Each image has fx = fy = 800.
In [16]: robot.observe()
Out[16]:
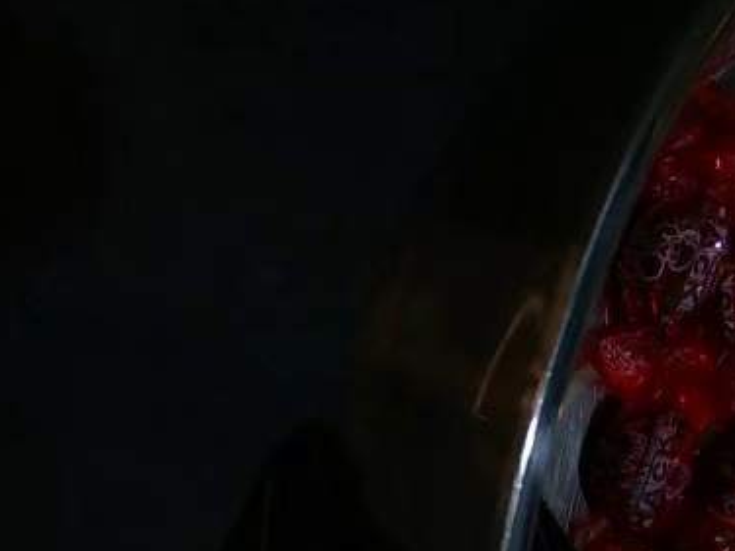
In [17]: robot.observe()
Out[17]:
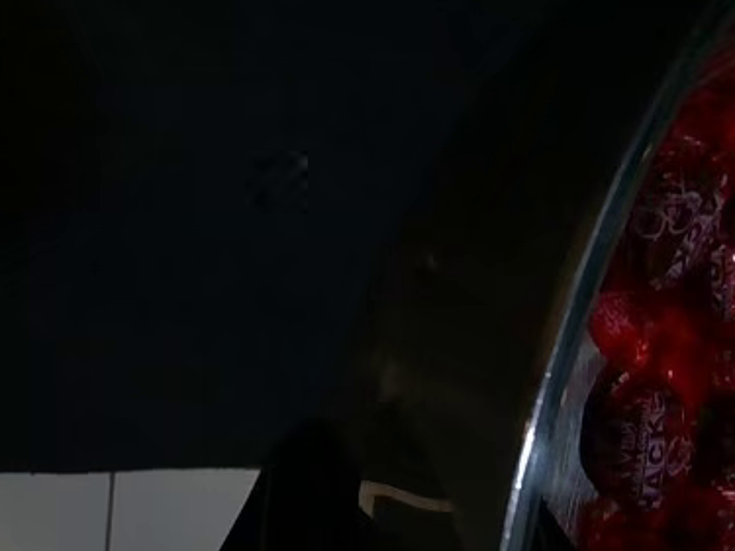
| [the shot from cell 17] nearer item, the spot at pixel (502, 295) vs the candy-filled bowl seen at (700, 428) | the spot at pixel (502, 295) |
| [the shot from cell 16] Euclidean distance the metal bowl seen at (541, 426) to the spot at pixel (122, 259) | 408 millimeters |
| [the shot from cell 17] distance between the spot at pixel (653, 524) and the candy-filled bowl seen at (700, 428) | 20 millimeters |
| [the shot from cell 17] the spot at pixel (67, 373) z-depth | 281 millimeters |
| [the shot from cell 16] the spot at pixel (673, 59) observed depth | 65 millimeters |
